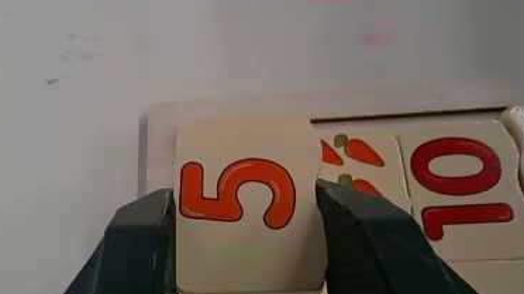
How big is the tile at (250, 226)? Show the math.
Actual size ≈ 3.2 cm
Edge pixels: (250, 117), (250, 293)
Size in the image = 293 - 117 = 176 px
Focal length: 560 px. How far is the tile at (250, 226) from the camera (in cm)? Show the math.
Depth = focal length × actual size / size in the image = 560 × 3.2 / 176 = 10.2 cm
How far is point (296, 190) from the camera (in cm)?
9.7
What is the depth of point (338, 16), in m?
0.163
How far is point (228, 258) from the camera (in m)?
0.093
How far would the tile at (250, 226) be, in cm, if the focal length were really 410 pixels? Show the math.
Depth = focal length × actual size / size in the image = 410 × 3.2 / 176 = 7.5 cm
